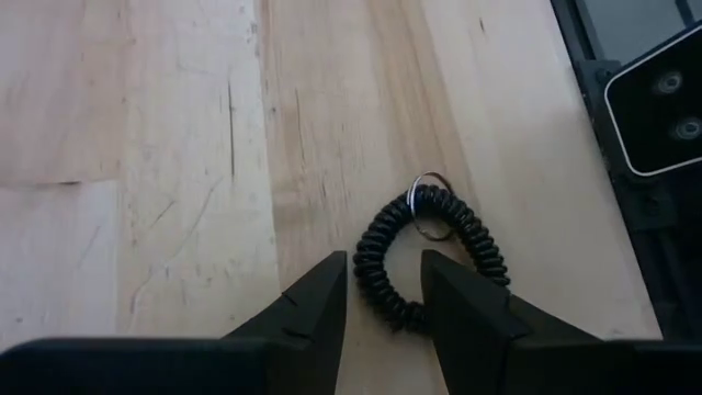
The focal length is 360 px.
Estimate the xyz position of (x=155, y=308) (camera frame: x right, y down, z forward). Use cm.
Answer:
(-5.7, 3.1, 10.1)

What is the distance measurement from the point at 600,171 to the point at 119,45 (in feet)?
0.63

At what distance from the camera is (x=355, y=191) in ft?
0.41

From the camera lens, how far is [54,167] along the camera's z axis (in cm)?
10.5

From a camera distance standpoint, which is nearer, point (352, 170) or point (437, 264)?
point (437, 264)

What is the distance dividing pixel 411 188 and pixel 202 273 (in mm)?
74

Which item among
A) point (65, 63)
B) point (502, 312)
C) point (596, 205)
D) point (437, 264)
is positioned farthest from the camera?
point (596, 205)

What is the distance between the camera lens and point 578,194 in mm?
145

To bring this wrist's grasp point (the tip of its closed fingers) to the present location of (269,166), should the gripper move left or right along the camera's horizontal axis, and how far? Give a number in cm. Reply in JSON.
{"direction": "left", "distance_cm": 3.9}

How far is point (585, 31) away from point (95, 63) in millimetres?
206

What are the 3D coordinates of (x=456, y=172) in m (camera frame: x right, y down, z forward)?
(0.039, -0.011, 0.135)

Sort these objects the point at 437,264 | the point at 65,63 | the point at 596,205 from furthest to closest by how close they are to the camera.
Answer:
the point at 596,205 > the point at 65,63 > the point at 437,264

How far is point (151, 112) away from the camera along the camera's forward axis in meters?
0.12

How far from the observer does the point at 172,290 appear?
10.4 cm

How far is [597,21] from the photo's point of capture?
6.82 inches

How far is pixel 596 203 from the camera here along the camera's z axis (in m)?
0.15

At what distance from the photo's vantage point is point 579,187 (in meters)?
0.15

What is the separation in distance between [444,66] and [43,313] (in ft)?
0.52

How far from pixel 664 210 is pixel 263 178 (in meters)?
0.16

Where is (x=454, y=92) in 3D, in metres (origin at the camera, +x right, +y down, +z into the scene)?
(0.041, -0.044, 0.145)

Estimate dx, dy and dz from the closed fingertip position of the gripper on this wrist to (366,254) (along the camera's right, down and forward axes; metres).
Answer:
(-0.006, -0.002, 0.003)

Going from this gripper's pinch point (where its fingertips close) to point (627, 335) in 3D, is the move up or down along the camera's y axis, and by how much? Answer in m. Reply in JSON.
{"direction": "down", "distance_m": 0.032}

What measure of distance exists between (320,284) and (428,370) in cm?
5.9

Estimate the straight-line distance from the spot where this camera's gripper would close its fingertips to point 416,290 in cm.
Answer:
1.8

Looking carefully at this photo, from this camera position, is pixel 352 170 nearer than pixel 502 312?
No

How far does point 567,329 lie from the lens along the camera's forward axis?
6.1cm
